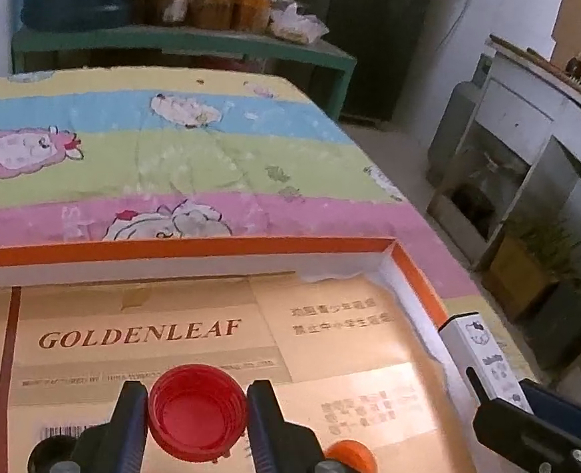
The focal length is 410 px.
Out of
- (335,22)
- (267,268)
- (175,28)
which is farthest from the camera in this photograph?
(335,22)

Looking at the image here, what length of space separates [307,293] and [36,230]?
19.5 centimetres

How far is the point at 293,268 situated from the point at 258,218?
0.067 meters

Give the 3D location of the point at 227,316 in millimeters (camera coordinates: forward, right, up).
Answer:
(235, -37, -47)

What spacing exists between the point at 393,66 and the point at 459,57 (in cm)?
37.8

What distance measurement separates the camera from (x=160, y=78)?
54.6cm

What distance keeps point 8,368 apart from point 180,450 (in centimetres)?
12.2

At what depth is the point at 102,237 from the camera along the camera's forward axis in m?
0.259

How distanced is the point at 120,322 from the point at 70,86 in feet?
1.357

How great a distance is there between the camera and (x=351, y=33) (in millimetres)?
1853

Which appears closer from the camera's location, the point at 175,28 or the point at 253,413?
the point at 253,413

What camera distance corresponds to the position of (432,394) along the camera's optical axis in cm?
23.4

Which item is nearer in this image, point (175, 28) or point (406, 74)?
point (175, 28)

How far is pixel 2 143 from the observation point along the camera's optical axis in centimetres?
32.7

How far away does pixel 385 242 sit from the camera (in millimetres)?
297

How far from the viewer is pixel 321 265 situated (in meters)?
0.285

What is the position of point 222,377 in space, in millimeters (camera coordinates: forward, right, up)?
(120, -20, -44)

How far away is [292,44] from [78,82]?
23.32 inches

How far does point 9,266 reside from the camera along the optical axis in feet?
0.630

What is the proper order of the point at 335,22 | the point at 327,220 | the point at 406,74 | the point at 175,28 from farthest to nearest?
the point at 406,74, the point at 335,22, the point at 175,28, the point at 327,220

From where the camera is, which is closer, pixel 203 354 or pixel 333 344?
pixel 203 354

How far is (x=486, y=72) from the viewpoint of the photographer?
1502 millimetres

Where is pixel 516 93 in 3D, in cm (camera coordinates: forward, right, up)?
(115.5, 77.3, 48.3)
